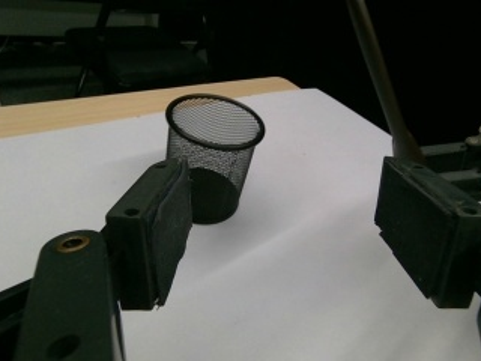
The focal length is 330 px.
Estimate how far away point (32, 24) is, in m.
1.371
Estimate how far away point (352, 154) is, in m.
0.517
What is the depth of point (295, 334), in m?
0.263
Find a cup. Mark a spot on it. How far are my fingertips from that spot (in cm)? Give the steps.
Where the fingertips would meet: at (292, 202), depth ≈ 11.4 cm
Cup: at (217, 128), depth ≈ 33.6 cm
Forward = object depth − fingertip depth = 33.6 − 11.4 = 22.2 cm
Right of the fingertips ≈ -5.8 cm
Down from the fingertips ≈ -6.1 cm
Straight-line distance = √(forward² + right² + down²) = √(22.2² + (-5.8)² + (-6.1)²) = 23.7 cm
